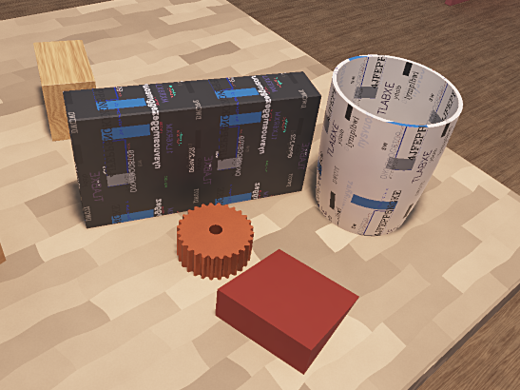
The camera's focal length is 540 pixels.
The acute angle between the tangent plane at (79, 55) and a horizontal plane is 0 deg.
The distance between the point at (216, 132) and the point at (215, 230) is 0.064 metres.
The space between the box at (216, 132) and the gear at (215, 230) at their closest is 0.016 metres.
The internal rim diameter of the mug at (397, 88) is 0.081 metres.
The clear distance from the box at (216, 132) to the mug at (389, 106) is 0.004 metres.
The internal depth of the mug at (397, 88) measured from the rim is 0.098 metres.
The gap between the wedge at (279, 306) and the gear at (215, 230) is 0.008 metres.
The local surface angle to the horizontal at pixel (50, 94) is 90 deg.
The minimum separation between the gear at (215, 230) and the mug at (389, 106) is 0.061 metres.
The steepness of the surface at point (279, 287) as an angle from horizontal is 20 deg.
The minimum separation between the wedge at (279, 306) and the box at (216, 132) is 0.050 metres.
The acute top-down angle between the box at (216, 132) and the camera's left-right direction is 20 deg.
